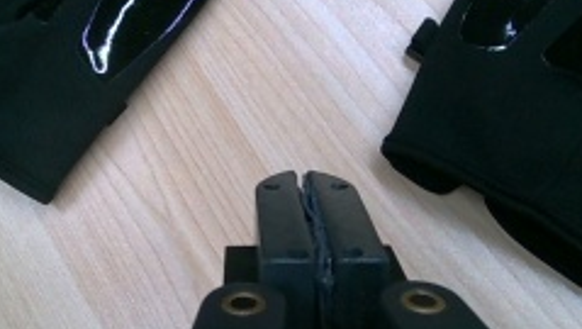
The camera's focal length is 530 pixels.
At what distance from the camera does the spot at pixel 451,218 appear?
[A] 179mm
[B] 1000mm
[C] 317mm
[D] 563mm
[A] 179mm

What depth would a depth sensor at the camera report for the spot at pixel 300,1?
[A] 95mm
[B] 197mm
[B] 197mm

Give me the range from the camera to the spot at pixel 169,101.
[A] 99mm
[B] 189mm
[B] 189mm

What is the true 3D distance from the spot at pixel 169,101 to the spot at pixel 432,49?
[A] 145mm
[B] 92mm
[B] 92mm

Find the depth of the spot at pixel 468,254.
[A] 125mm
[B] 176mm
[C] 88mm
[B] 176mm

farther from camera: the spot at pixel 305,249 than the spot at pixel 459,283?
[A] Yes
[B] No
[B] No

